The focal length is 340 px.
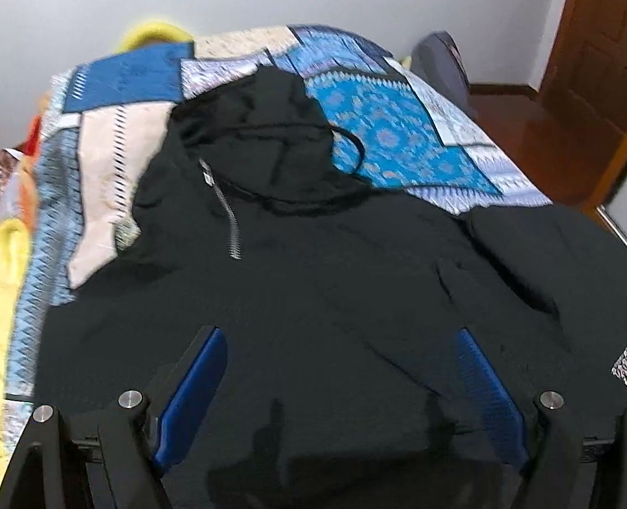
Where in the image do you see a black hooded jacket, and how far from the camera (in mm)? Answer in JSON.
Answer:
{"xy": [341, 272], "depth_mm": 259}

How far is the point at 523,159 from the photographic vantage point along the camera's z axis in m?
1.268

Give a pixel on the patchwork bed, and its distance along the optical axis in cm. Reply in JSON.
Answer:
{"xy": [396, 145], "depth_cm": 44.5}

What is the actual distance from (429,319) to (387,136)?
298 millimetres

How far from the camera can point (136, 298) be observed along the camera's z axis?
0.271m

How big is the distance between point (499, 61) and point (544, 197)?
1590 mm

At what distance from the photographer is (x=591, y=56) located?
1.087 m

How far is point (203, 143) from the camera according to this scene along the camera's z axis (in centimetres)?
31.0

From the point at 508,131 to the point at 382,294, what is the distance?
159.5 centimetres

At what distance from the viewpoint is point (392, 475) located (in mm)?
167

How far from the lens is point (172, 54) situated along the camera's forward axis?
503 mm

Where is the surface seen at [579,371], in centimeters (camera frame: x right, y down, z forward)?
(20.8, 9.7, 19.7)

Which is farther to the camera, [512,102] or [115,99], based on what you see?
[512,102]

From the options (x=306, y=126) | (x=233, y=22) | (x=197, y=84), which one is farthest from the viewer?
(x=233, y=22)

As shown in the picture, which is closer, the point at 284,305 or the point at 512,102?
the point at 284,305

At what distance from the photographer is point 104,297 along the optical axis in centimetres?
28.2

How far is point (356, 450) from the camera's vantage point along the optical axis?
0.180 metres

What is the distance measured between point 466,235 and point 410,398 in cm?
18.0

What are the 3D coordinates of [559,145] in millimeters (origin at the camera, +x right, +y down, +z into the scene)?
(1273, -565, 1360)
